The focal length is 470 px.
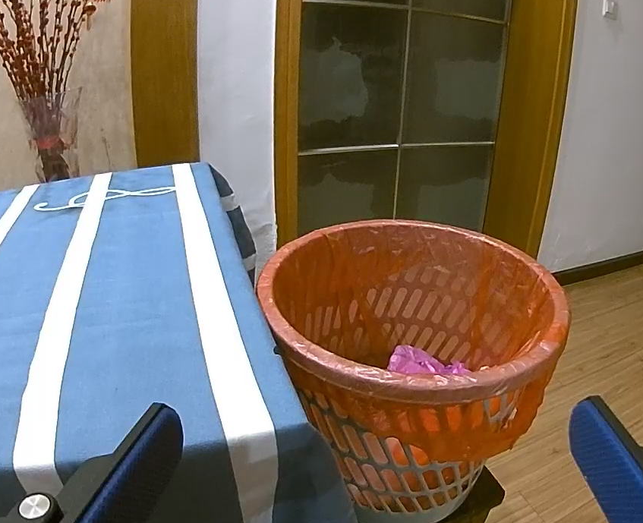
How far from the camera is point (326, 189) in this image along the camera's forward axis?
5.439 ft

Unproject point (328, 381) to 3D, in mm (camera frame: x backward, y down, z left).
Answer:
(-325, 85, -4)

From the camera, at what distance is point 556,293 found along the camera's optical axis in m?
0.397

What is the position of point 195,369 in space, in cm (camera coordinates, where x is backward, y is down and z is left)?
(-29.7, 7.0, 8.4)

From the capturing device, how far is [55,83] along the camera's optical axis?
0.714 m

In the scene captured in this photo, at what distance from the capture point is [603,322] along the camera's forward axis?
1.639 meters

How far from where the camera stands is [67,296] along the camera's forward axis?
1.226 ft

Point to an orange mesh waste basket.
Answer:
(414,324)

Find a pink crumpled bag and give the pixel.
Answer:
(425,362)

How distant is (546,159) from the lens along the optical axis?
154.4 centimetres

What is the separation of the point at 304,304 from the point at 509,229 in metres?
1.514

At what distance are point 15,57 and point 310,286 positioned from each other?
0.664m

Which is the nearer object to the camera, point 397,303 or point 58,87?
point 397,303

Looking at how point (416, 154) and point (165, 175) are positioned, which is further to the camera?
point (416, 154)

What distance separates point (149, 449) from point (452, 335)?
506 mm

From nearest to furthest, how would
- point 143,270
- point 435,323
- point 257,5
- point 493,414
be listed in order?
point 493,414, point 143,270, point 435,323, point 257,5

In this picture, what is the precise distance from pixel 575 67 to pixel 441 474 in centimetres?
161.6

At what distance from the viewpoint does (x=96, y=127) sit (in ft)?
3.399

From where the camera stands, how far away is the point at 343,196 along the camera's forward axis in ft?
5.562
